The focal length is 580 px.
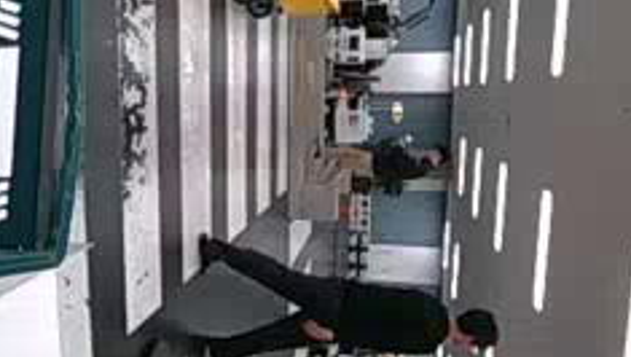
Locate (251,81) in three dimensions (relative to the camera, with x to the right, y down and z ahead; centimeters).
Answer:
(-53.1, -77.2, 464.9)

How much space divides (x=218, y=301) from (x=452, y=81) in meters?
10.592

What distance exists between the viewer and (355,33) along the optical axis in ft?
29.598

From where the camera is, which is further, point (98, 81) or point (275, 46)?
point (275, 46)

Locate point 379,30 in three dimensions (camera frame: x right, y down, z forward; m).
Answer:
(0.985, -2.391, 9.750)

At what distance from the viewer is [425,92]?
1362.1 cm

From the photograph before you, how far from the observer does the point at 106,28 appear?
7.316 feet

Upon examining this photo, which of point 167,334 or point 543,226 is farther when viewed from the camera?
point 543,226

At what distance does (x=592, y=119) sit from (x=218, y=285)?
3.309 meters

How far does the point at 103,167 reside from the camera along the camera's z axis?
2234 millimetres

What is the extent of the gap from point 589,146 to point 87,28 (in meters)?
4.350

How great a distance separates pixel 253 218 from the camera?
4.974 metres

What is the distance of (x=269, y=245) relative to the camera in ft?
18.845

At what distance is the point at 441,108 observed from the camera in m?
13.555

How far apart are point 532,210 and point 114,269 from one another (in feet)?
18.131

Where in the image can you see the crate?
[68,111]

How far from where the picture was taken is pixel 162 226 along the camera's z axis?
289.0cm

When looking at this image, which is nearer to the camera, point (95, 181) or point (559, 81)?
point (95, 181)
